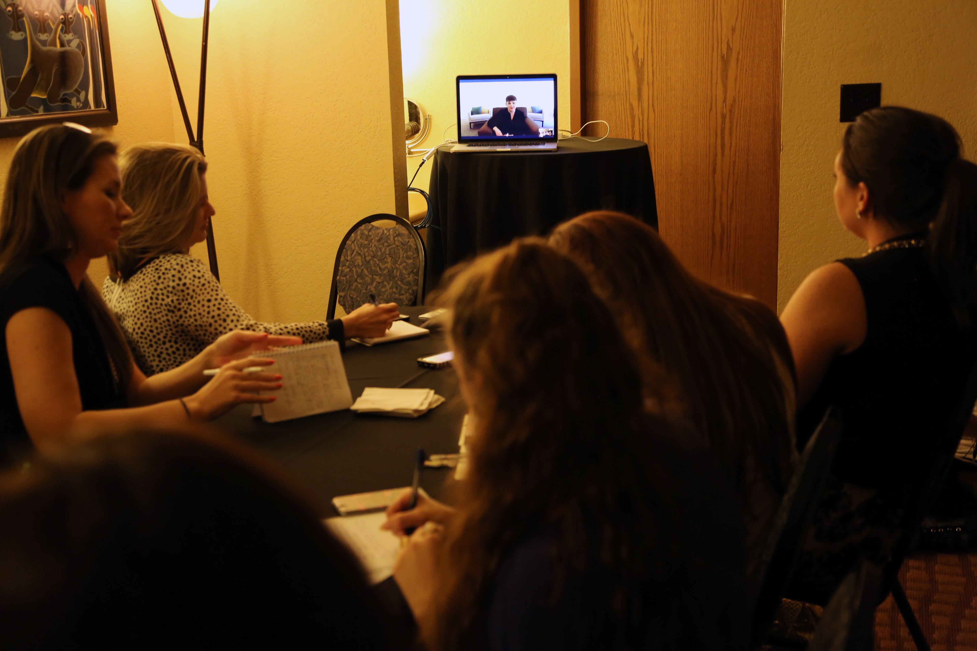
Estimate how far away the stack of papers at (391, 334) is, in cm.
245.1
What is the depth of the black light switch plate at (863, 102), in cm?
332.2
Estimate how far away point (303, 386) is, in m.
1.776
